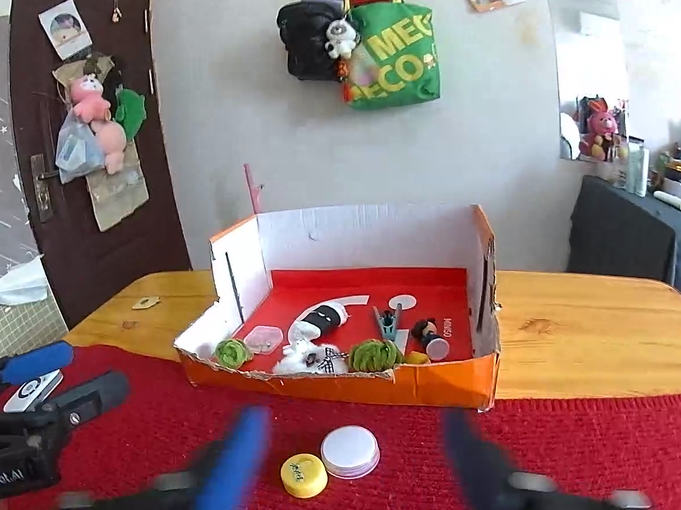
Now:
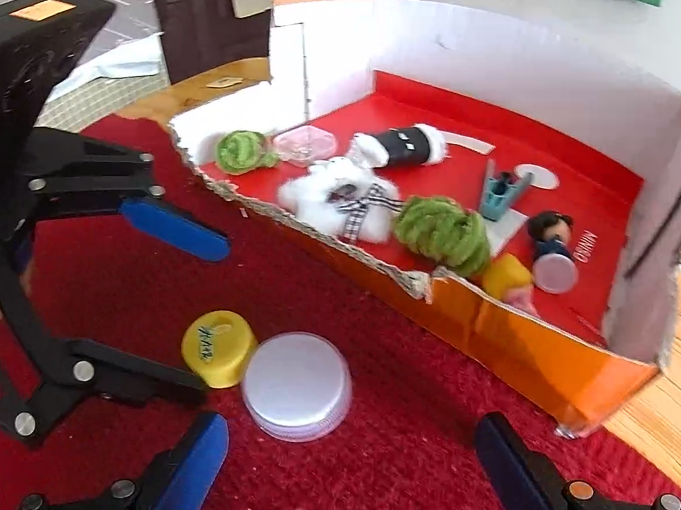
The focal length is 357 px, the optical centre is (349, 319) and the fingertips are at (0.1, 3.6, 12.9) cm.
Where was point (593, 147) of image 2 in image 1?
[427, 266]
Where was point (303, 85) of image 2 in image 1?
[235, 297]
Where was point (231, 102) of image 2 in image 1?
[201, 323]
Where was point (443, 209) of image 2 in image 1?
[372, 345]
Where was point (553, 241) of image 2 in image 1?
[429, 334]
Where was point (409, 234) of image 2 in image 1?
[361, 365]
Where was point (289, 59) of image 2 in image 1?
[225, 281]
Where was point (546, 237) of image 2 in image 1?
[425, 334]
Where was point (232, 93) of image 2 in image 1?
[198, 316]
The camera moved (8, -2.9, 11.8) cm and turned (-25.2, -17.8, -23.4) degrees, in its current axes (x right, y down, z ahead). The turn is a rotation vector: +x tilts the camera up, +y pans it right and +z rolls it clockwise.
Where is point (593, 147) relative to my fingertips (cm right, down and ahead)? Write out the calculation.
Match in image 1: (427, 266)
Lens distortion: too large to triangulate
Depth ≈ 19.5 cm
Right of the camera ≈ 18.0 cm
Down from the camera ≈ -12.7 cm
Offset = (right, down, depth) − fingertips = (18.0, -12.7, 19.5) − (0.1, 3.6, 12.9) = (17.9, -16.3, 6.6) cm
Between the fingers? no
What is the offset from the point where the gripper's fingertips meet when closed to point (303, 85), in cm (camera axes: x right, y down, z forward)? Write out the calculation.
Match in image 1: (235, 297)
Lens distortion: noticeable, but triangulation still works here
Without the rotation = (235, 297) rotated by (25.2, 17.8, 23.4) degrees = (395, 104)
Shift in x = 395 − 303 = 92 px
Pixels from centre = 395 − 349 = 46 px
Depth = (focal length × move right − pixels from centre × move ahead) ÷ shift = (357 × 8 − 46 × 11.8) ÷ 92 = (2856 − 542.8) ÷ 92 = 2313.2 ÷ 92 = 25.1 cm
Right of the camera ≈ -3.9 cm
Down from the camera ≈ -19.7 cm
Offset = (right, down, depth) − fingertips = (-3.9, -19.7, 25.1) − (0.1, 3.6, 12.9) = (-4.0, -23.3, 12.2) cm
Between the fingers? no
